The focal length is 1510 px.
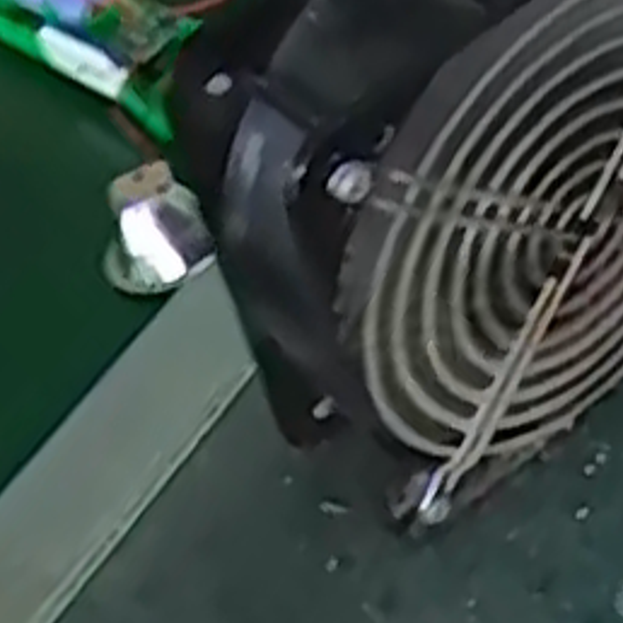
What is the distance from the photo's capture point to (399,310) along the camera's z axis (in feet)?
1.090

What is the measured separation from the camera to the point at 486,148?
31.3 centimetres

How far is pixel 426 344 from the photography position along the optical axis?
348mm

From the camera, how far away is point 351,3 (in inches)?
12.51

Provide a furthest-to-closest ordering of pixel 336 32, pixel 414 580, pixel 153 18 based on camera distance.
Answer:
pixel 153 18
pixel 414 580
pixel 336 32

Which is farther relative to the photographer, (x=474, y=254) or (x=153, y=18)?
(x=153, y=18)

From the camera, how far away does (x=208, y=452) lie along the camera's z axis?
424 mm

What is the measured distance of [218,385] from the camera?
43.5 cm

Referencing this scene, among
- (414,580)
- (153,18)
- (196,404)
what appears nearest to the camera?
(414,580)

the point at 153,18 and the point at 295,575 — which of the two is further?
the point at 153,18

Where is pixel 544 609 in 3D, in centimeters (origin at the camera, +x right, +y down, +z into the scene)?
(5.9, 7.6, 38.2)

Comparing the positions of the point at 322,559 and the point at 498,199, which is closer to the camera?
the point at 498,199

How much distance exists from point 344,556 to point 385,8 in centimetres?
15.4

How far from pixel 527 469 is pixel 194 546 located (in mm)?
92

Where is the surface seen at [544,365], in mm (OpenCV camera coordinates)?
(60, 14, 386)

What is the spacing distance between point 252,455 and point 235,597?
0.044 m

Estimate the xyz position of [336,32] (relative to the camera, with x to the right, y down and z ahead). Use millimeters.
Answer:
(5, -59, 318)

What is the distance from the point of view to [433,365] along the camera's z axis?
0.353 metres

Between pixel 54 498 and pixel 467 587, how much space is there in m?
0.118

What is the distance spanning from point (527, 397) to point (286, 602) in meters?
0.082

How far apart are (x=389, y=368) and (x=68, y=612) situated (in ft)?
0.400

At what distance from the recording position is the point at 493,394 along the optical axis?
372 mm

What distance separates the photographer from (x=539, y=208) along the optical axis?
33.8cm
